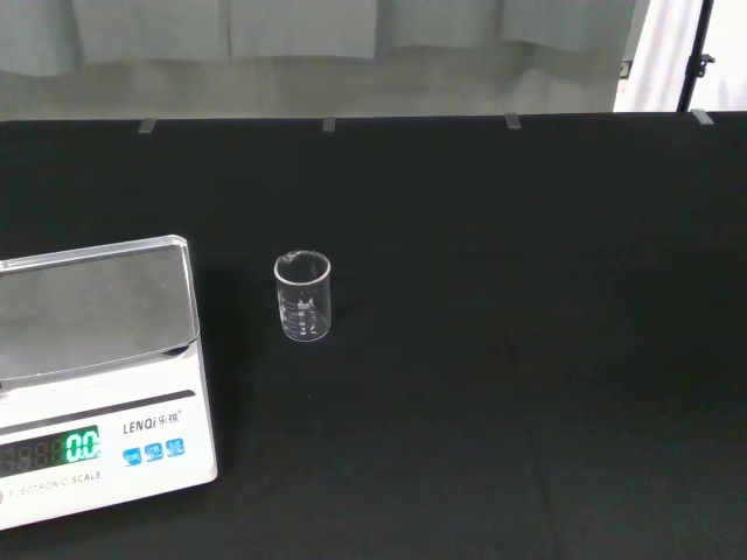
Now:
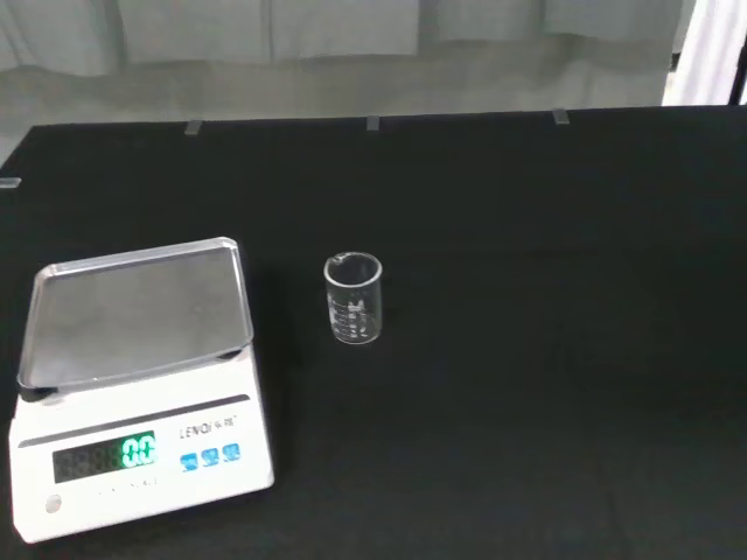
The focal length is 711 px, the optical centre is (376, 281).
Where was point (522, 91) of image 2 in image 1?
[479, 96]
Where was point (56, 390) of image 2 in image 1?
[1, 385]
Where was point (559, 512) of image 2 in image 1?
[495, 503]
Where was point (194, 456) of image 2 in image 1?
[137, 451]
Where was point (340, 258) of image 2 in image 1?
[290, 256]
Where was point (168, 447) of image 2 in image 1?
[112, 442]
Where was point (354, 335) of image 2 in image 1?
[303, 332]
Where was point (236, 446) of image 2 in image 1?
[180, 441]
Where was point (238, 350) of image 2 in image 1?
[185, 347]
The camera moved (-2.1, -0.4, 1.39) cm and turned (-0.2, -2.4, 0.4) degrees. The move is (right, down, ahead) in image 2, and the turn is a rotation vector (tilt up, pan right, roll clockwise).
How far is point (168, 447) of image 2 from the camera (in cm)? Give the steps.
Match in image 1: (112, 442)
Lens distortion: small
Corrected for the turn = (112, 442) rotated by (0.2, 2.4, -0.4) degrees = (147, 439)
Parallax in x = 147 − 168 = -21 px
Pixels from centre = 147 − 376 = -229 px
Depth = (focal length × move right − pixels from centre × move ahead) / parallax = (711 × (-2.1) − (-229) × 1.39) / (-21) = (-1493.1 − (-318.31)) / (-21) = -1174.79 / (-21) = 55.9 cm
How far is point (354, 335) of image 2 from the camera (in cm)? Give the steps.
Match in image 1: (303, 332)
Lens distortion: small
Corrected for the turn = (303, 332) rotated by (0.2, 2.4, -0.4) degrees = (333, 330)
Parallax in x = 333 − 354 = -21 px
Pixels from centre = 333 − 376 = -43 px
Depth = (focal length × move right − pixels from centre × move ahead) / parallax = (711 × (-2.1) − (-43) × 1.39) / (-21) = (-1493.1 − (-59.77)) / (-21) = -1433.33 / (-21) = 68.3 cm
